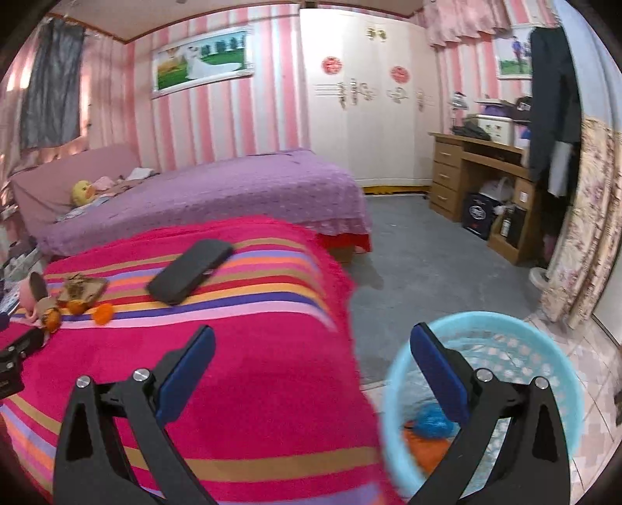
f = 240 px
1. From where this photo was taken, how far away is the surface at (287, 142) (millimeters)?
2710 mm
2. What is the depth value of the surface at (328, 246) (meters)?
1.144 m
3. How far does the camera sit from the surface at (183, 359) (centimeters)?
7.8 cm
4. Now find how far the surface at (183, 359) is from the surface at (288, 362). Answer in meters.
0.146 m
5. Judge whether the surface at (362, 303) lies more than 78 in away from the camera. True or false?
False
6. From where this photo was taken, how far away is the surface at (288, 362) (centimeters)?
20.8 cm
